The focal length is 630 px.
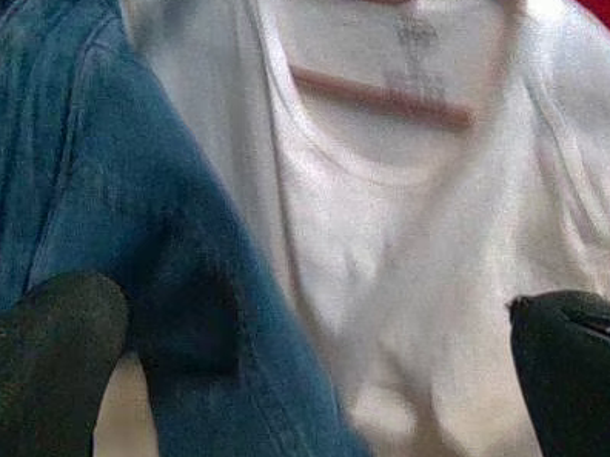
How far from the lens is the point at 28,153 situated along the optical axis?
203 millimetres

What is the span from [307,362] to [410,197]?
6.27 inches

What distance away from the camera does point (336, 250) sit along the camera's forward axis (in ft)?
1.263

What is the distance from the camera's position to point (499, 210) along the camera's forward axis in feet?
1.099

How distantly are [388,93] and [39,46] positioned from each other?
20.3 cm

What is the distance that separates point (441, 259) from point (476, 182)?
0.047 metres

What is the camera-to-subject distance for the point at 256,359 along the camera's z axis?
234mm

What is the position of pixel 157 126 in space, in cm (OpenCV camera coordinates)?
(-4.8, -3.3, 20.5)

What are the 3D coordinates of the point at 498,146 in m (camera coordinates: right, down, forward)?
(0.098, -0.041, 0.330)

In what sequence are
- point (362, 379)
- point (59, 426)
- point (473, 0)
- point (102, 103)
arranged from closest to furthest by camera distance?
1. point (59, 426)
2. point (102, 103)
3. point (473, 0)
4. point (362, 379)

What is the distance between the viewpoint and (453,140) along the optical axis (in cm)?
35.0

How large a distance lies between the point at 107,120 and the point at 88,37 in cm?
2.8

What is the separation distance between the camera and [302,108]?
36.9 centimetres

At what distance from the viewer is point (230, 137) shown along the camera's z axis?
0.402 m

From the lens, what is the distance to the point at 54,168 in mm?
205

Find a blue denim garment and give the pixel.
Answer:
[120, 277]

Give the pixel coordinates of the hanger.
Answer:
(381, 97)

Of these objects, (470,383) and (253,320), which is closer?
(253,320)

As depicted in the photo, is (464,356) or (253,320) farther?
(464,356)

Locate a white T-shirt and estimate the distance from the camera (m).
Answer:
(458, 277), 0.354 m
